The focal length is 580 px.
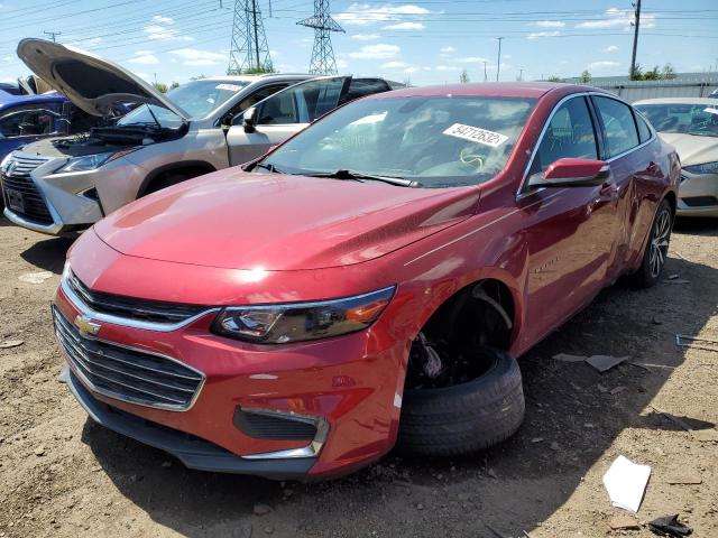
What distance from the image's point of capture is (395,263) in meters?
2.16

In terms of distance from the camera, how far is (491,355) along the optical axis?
2781 millimetres

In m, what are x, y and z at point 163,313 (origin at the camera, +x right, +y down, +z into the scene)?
(-0.69, 0.16, 2.05)

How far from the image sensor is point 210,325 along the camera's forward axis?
200 centimetres

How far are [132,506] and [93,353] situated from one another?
637 mm

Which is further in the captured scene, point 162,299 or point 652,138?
point 652,138

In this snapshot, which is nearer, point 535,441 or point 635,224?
point 535,441

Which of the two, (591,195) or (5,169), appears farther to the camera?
(5,169)

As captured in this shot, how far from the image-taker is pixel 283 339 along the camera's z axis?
199 centimetres

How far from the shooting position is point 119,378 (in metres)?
2.19

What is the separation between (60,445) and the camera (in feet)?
8.93

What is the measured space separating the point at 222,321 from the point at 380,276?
0.57 m

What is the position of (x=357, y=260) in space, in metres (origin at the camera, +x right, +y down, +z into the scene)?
(-0.01, -0.03, 2.13)

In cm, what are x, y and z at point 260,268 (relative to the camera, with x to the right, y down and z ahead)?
(-35, 0, 209)

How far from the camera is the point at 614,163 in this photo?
153 inches

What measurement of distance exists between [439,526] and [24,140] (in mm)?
8374

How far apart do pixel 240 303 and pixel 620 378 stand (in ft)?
8.23

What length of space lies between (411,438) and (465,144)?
154cm

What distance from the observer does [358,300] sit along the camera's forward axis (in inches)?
80.2

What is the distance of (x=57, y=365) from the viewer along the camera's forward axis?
3494 mm

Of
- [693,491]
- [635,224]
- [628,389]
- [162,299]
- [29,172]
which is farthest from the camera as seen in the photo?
[29,172]

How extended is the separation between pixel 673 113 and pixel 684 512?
758 cm

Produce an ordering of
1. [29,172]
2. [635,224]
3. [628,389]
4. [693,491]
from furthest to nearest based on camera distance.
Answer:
[29,172]
[635,224]
[628,389]
[693,491]
